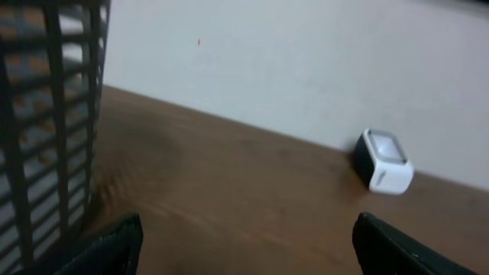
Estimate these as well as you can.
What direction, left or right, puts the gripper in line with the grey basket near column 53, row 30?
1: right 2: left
2
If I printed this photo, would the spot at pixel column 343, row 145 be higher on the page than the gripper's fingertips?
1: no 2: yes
2
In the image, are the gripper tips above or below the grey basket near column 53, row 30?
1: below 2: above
1
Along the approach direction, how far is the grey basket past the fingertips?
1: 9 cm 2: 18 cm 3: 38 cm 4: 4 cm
1
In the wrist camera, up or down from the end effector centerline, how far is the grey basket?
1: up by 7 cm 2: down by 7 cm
1
